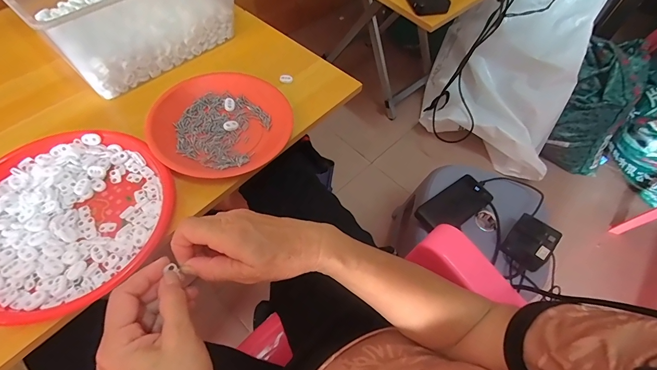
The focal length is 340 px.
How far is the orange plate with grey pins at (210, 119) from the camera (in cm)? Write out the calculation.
Edges: (144, 125), (293, 125)
True size: about 21.6 cm
Size in the image = 293 - 144 = 149 px
Distance from the camera = focal length * true size / size in the image = 340 * 21.6 / 149 = 49.3 cm
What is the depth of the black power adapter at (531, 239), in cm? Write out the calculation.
Edges: (545, 223), (520, 266)
True size: about 9.5 cm
Size in the image = sqrt((545 - 520)^2 + (266 - 223)^2) = 50 px
Distance from the camera = focal length * true size / size in the image = 340 * 9.5 / 50 = 64.6 cm
